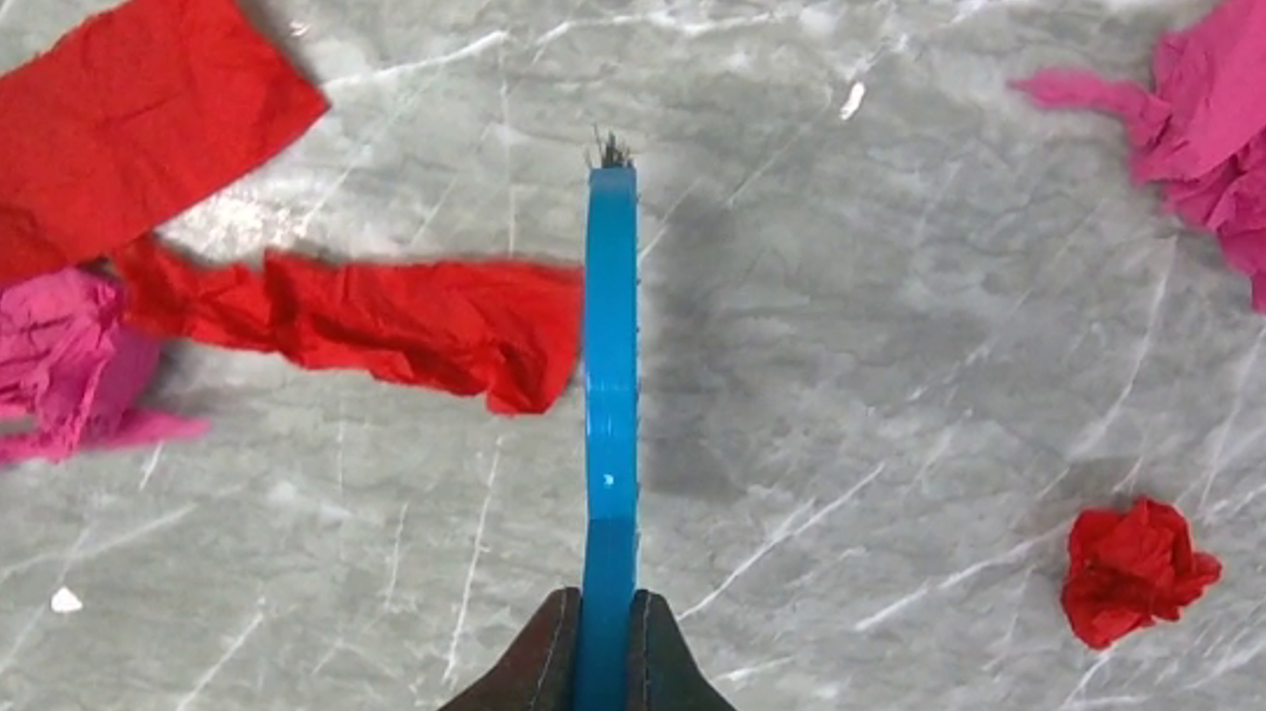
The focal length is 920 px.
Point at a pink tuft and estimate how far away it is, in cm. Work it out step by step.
Location: (3, 361)
Opposite edges: (4, 289), (39, 459)
Span in the image = sqrt((39 - 4)^2 + (459 - 289)^2) = 174 px
Physical span ≈ 4.6 cm
Depth = focal length * physical span / span in the image = 920 * 4.6 / 174 = 24.3 cm
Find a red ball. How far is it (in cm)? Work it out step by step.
Location: (1138, 571)
Opposite edges: (1061, 593), (1191, 541)
Span in the image = sqrt((1191 - 1061)^2 + (593 - 541)^2) = 140 px
Physical span ≈ 3.9 cm
Depth = focal length * physical span / span in the image = 920 * 3.9 / 140 = 25.6 cm
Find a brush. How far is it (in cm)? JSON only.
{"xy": [611, 405], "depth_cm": 14.3}
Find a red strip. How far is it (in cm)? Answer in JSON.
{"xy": [366, 328], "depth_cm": 23.6}
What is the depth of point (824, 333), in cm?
24.6
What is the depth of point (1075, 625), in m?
0.28
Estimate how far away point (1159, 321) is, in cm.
24.8
